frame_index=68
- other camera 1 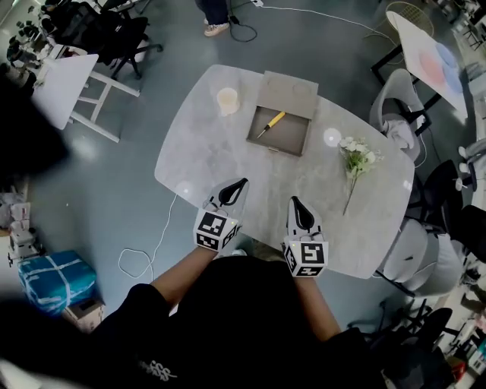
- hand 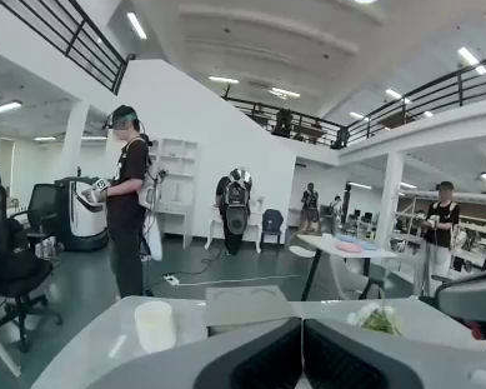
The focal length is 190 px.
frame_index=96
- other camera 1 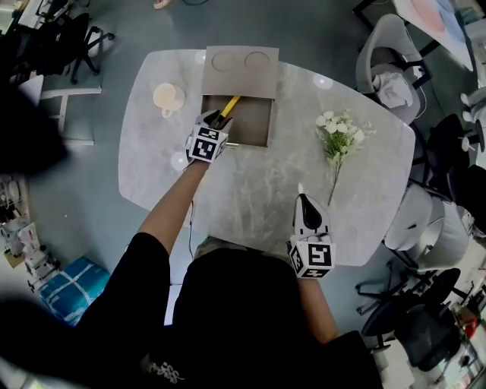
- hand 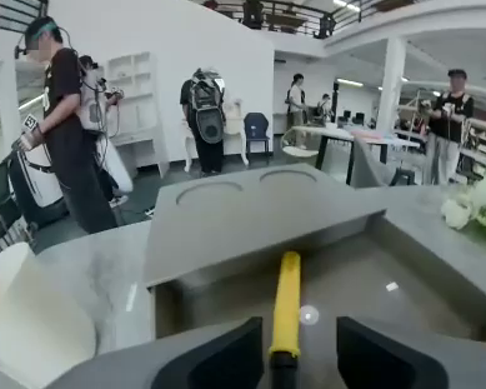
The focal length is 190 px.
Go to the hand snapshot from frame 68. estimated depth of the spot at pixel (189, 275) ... 2.33 m
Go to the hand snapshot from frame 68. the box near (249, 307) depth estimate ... 0.48 m
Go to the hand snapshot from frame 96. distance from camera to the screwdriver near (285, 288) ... 0.13 m
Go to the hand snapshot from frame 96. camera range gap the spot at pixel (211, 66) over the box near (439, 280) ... 2.88 m
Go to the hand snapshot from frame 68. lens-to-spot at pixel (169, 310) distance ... 0.39 m
